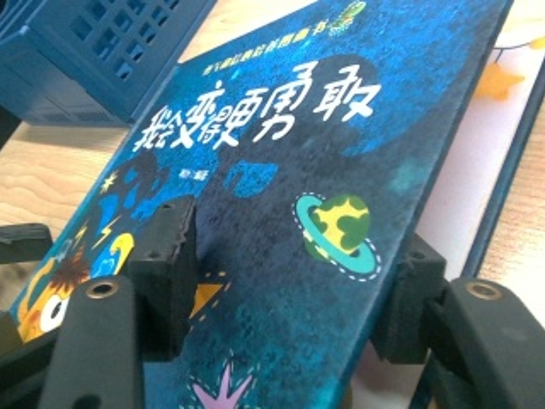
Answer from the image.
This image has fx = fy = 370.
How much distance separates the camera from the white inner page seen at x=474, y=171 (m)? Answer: 0.116 m
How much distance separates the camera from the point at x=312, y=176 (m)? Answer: 0.094 m
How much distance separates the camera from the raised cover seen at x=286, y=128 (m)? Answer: 0.120 m
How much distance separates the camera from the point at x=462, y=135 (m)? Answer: 0.124 m
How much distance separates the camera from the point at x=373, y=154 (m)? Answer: 0.086 m
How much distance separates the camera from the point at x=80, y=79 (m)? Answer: 0.239 m
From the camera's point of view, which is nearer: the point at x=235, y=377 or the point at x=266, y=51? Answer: the point at x=235, y=377
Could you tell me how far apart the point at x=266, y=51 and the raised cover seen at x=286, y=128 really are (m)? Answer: 0.079 m
